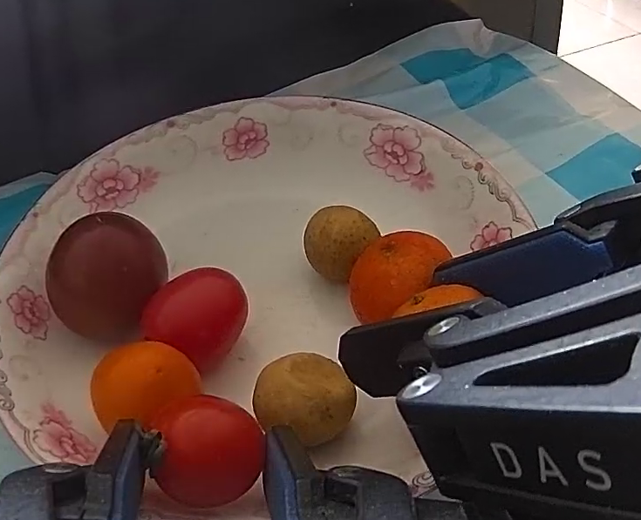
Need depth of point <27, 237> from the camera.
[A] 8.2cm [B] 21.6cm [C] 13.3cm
B
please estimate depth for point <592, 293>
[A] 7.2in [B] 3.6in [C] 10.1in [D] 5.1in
B
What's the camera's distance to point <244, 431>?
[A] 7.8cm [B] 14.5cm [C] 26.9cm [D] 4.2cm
B
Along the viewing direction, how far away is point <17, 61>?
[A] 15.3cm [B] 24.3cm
B
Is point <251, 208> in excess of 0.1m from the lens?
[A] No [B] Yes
B
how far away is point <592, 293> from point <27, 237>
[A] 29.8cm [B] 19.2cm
B
